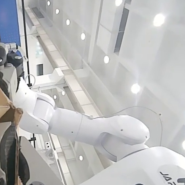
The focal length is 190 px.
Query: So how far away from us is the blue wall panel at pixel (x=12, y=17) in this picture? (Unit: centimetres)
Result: Maybe 275 centimetres.
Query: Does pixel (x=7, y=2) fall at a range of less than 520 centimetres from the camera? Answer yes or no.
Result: yes
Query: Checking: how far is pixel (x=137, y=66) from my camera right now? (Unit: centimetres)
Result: Approximately 553 centimetres.
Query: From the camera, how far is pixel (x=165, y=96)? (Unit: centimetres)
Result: Close to 500 centimetres.
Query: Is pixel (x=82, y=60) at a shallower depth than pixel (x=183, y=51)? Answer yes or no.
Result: no
